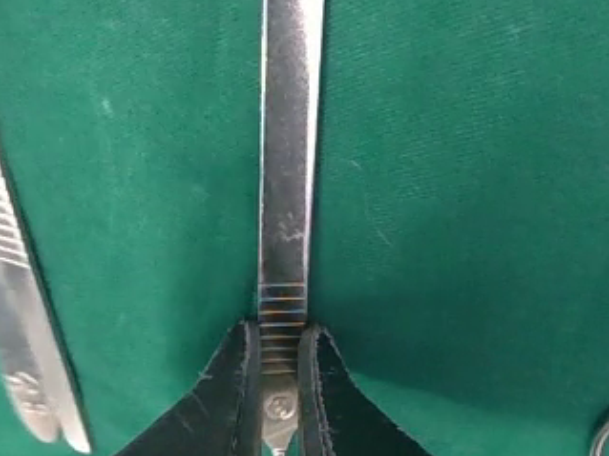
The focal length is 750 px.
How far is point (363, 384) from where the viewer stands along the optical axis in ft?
0.482

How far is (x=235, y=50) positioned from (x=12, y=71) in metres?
0.044

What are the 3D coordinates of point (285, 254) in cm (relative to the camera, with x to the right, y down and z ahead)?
(-0.4, 0.5, 13.6)

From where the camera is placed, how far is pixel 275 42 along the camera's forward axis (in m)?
0.115

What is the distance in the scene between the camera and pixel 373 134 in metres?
0.119

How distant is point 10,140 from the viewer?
142mm

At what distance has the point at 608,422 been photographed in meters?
0.132

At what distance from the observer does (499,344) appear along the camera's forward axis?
0.133 m

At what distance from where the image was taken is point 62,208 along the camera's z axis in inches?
5.80

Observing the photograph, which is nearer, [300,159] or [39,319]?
[300,159]

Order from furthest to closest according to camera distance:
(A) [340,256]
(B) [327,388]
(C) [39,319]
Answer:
(C) [39,319] → (A) [340,256] → (B) [327,388]

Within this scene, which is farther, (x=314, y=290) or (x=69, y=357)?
(x=69, y=357)

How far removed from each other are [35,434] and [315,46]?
0.434 feet

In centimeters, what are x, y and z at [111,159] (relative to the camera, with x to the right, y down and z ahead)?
(-3.5, -1.2, 13.7)

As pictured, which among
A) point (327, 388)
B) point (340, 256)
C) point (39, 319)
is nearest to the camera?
point (327, 388)

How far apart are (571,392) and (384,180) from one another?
0.052 meters

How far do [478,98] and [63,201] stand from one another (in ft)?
0.267

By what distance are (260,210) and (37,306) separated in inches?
2.47

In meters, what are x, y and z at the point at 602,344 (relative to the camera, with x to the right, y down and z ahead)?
(0.050, 0.020, 0.126)

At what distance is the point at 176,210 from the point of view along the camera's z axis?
138 millimetres

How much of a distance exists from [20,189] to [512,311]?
97 millimetres

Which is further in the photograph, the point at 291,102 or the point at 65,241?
the point at 65,241

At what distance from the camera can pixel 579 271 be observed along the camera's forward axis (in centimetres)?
12.1
